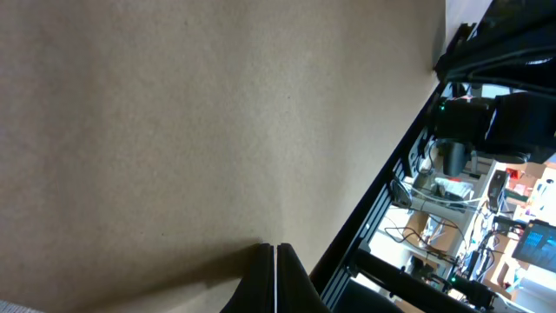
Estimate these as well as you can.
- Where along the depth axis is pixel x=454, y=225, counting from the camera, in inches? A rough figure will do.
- 53 inches
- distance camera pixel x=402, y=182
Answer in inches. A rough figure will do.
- 17 inches
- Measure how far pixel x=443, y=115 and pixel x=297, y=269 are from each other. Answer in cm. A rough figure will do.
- 43 centimetres
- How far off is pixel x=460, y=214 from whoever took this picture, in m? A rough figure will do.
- 1.35 metres
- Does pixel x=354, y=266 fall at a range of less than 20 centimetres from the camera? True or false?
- false
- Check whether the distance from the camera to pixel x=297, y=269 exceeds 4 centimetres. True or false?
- true
